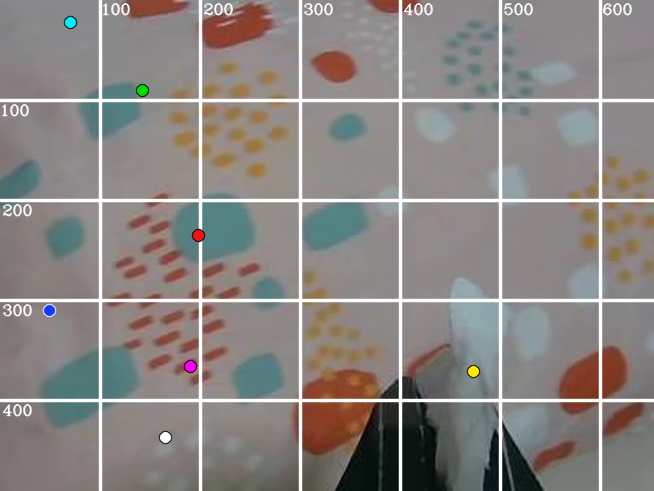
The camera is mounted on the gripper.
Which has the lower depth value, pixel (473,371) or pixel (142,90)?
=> pixel (473,371)
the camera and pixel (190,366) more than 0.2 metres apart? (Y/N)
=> Y
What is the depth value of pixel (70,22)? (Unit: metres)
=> around 0.312 metres
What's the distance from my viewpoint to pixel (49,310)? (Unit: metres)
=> around 0.254 metres
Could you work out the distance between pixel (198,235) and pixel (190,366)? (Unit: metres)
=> around 0.049 metres
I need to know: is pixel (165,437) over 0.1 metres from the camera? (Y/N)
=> Y
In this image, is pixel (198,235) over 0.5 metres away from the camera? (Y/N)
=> N
